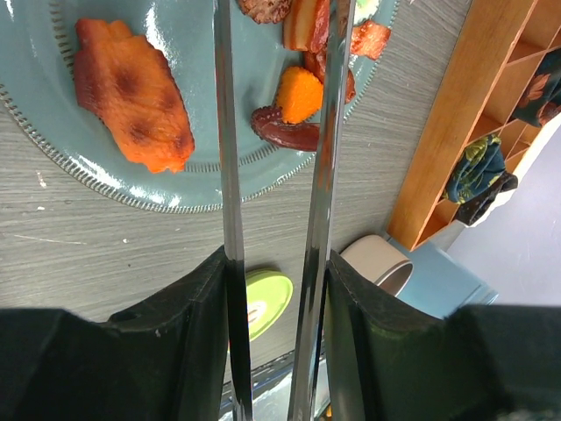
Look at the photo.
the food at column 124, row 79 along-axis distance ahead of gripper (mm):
49
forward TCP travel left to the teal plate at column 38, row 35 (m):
0.044
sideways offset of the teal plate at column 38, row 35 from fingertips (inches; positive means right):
-3.3
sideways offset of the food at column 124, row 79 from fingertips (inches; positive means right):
-2.5
